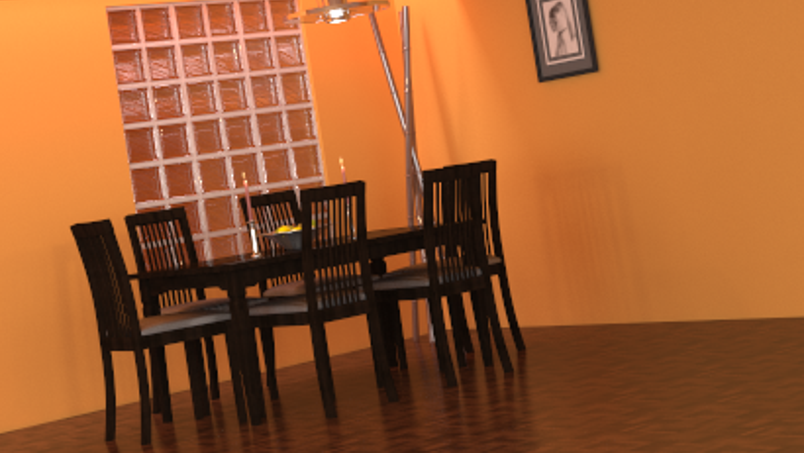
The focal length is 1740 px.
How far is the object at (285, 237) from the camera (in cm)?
674.1
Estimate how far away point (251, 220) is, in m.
6.502
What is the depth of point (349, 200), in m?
6.895
